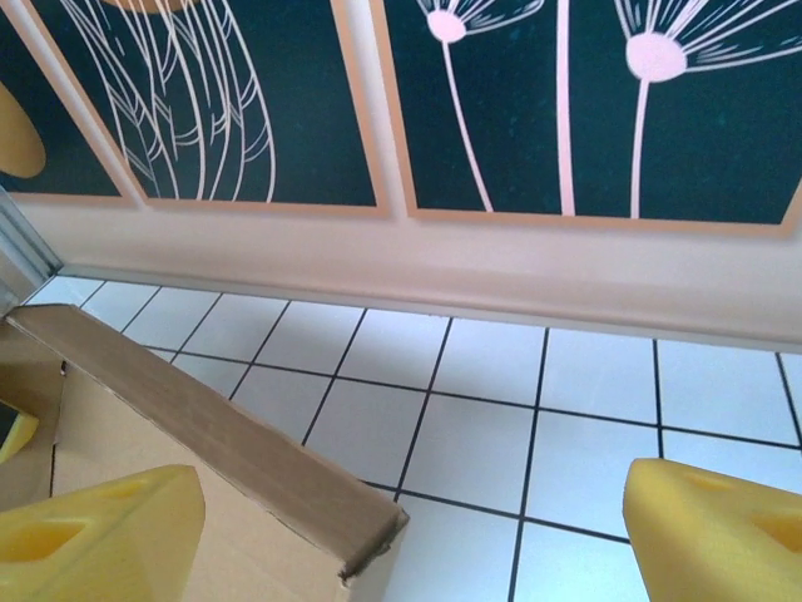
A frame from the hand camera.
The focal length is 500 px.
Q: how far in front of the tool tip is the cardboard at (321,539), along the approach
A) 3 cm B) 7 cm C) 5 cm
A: B
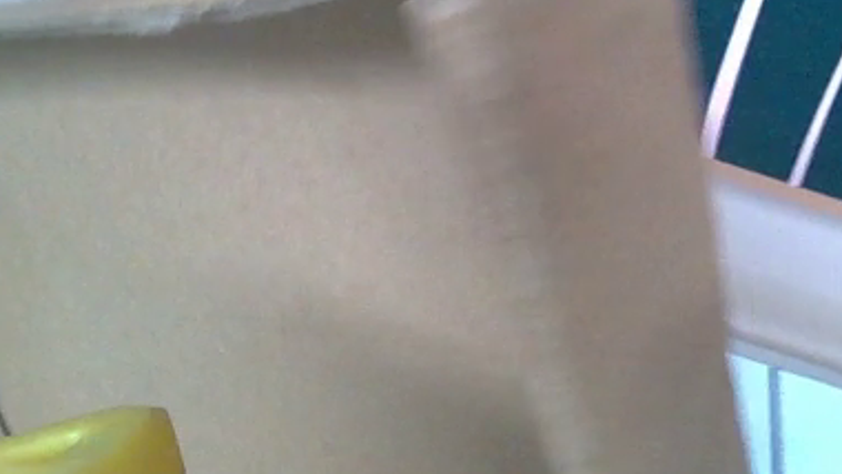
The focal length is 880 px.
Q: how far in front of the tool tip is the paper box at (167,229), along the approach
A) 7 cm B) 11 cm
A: B
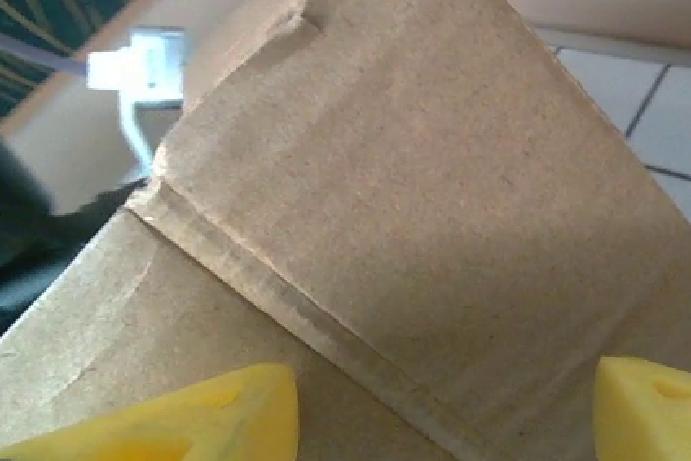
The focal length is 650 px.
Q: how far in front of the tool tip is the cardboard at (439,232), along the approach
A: 1 cm
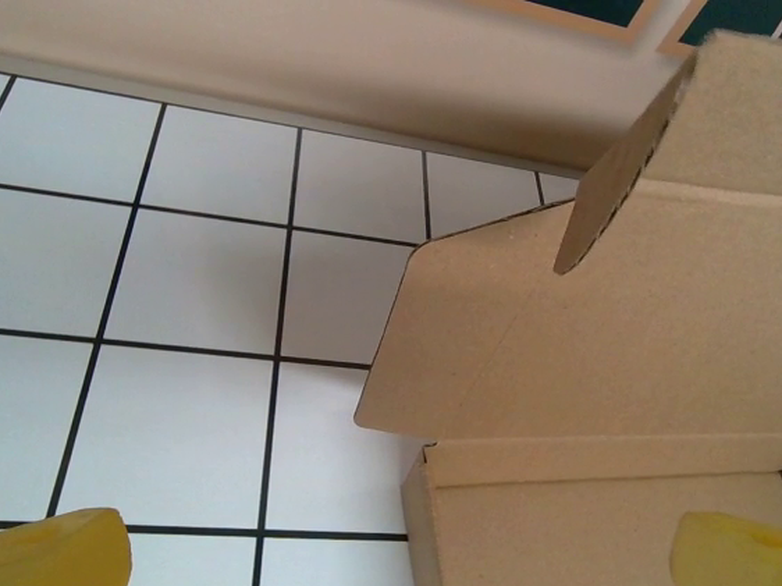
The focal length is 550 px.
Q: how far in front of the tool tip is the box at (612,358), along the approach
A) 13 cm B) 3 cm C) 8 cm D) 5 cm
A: A
